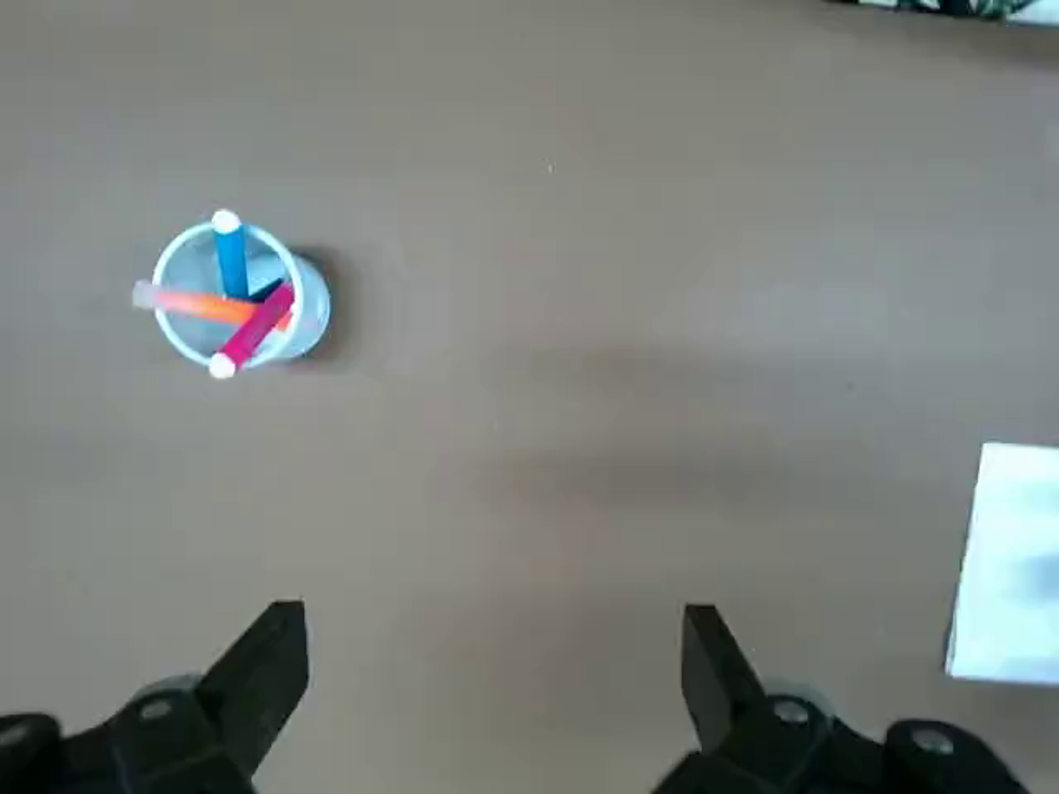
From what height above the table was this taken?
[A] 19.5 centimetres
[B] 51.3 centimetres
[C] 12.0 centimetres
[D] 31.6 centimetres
B
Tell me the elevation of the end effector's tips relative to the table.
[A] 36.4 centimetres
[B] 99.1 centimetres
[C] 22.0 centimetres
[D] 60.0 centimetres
A
